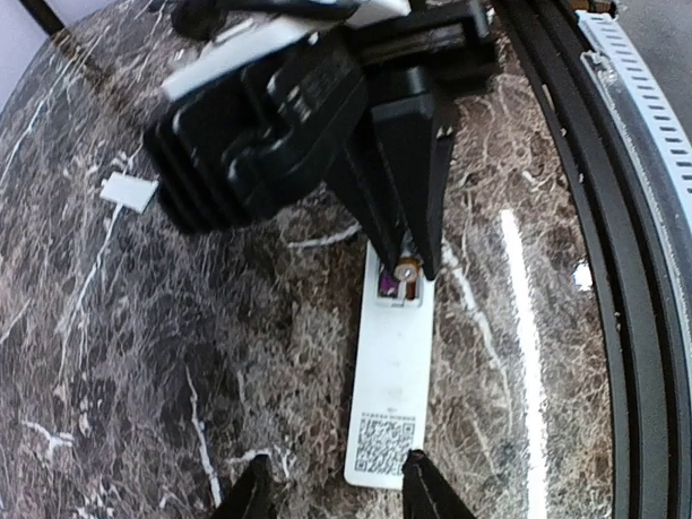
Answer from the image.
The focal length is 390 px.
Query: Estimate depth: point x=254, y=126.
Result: 6.3 cm
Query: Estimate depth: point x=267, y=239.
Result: 23.7 cm
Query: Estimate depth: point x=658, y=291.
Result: 18.2 cm
